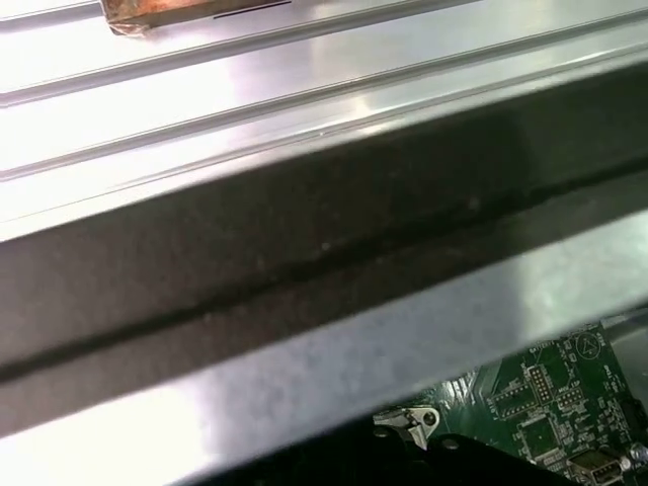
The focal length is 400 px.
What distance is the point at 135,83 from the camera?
0.205 meters

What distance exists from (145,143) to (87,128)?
0.029 m

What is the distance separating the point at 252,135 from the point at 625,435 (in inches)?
8.98

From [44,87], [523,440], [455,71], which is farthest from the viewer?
[455,71]

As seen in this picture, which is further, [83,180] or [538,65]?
[538,65]

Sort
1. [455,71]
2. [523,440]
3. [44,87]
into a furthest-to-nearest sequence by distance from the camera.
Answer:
1. [455,71]
2. [44,87]
3. [523,440]

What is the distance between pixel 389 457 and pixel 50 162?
0.658 ft

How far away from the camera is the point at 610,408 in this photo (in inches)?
7.21

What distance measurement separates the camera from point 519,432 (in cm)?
17.6

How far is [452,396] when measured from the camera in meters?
0.176

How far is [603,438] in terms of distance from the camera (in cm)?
18.0

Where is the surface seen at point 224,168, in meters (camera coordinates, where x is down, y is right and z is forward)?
(-0.040, -0.050, 0.205)

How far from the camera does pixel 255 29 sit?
0.712 feet

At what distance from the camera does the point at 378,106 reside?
0.218 m

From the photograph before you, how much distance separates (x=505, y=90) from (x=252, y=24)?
0.480 feet

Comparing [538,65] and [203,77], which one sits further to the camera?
[538,65]

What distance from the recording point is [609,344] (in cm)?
18.8

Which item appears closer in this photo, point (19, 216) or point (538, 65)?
point (19, 216)

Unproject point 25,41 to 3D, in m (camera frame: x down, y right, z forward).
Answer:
(-0.105, -0.150, 0.202)

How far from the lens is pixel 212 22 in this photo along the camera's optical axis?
0.704ft

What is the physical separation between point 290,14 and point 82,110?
121 mm

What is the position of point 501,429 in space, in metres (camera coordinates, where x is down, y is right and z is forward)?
(0.081, 0.079, 0.176)

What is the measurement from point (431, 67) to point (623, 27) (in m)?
0.125
